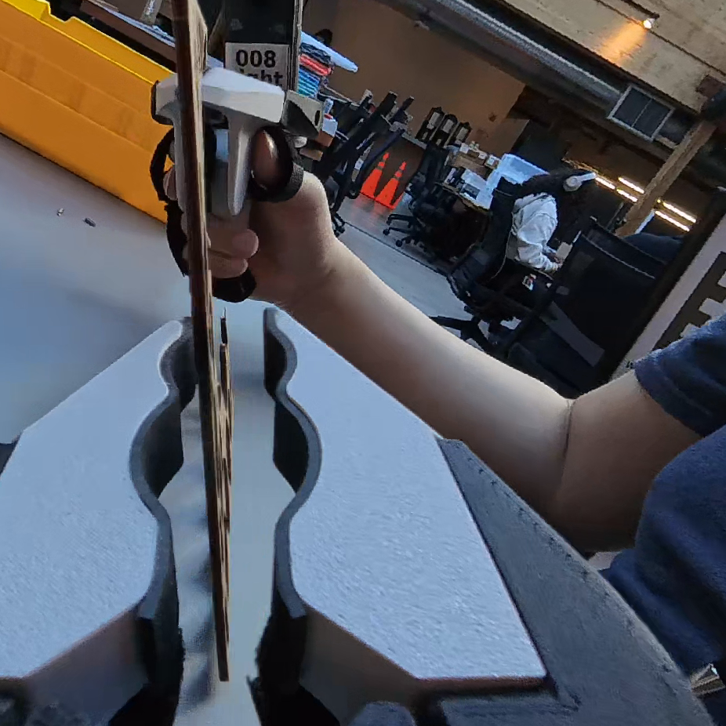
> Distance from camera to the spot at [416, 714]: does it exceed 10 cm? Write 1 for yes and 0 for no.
0
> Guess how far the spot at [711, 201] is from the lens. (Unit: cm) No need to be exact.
94 cm
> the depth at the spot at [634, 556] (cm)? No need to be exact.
33 cm
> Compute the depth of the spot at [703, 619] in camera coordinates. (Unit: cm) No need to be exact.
27 cm
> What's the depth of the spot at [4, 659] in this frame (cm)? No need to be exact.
6 cm
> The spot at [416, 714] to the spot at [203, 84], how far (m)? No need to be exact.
0.24 m
